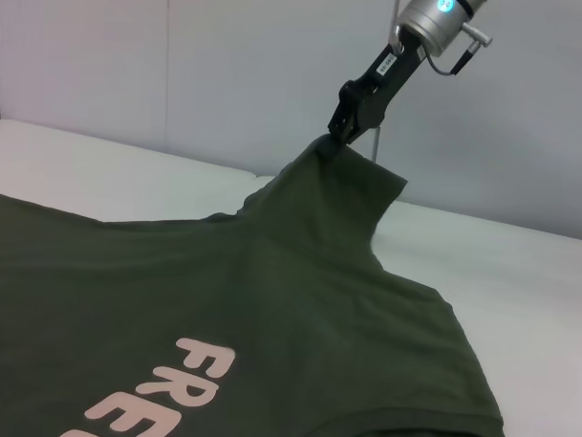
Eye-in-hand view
- I need to know which of pixel (55,56) and pixel (392,251) is farther from the camera. Answer in a sentence.
- Pixel (55,56) is further away.
- Which is nearer to us in this shot, pixel (516,321) or pixel (454,372)? Tell me briefly.
- Pixel (454,372), it seems.
- Report the depth value at pixel (92,290). Answer in millimeters. Tell me briefly.
- Depth: 487 millimetres.
- From this vantage point, how far off is pixel (341,346) (millimeters)? Tell me briefly.
- About 436 millimetres.
